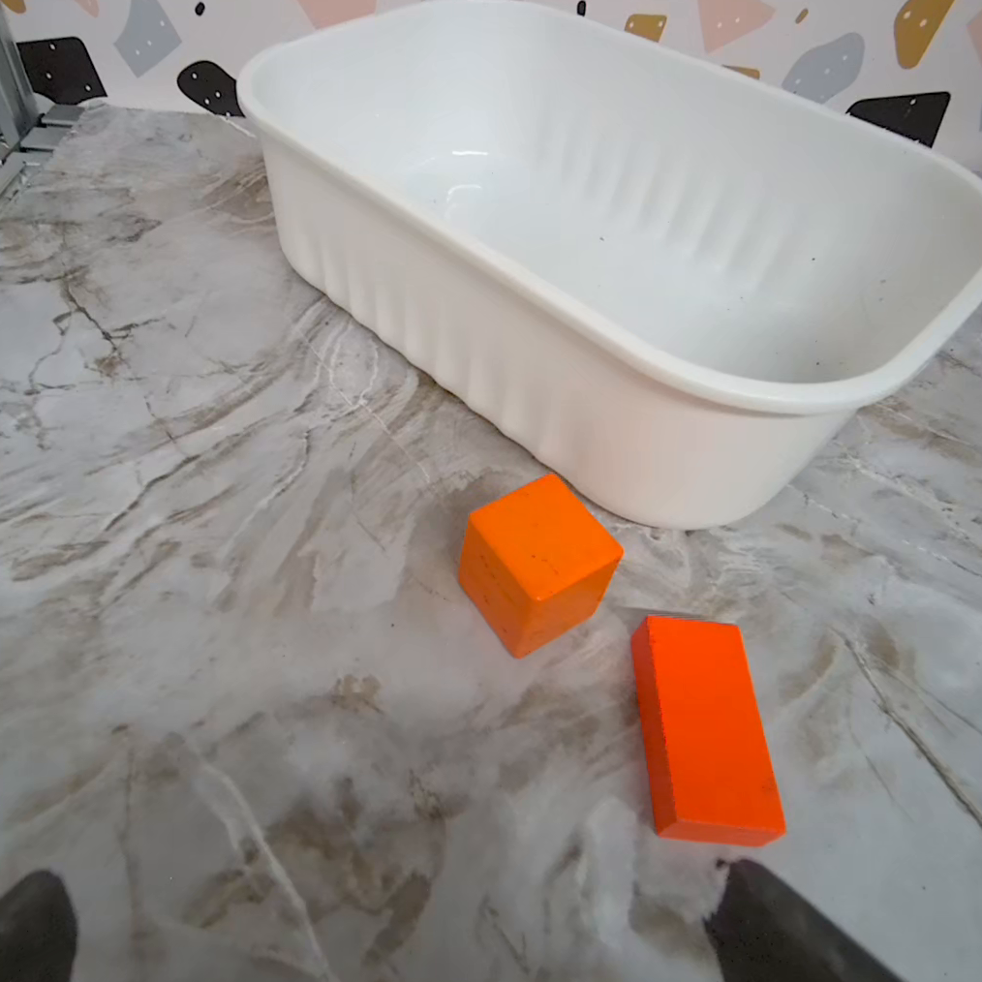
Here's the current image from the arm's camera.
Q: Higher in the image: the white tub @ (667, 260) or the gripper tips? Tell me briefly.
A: In the image, the white tub @ (667, 260) appears higher than the gripper tips.
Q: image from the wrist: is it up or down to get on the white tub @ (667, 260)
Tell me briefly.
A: In the picture, up.
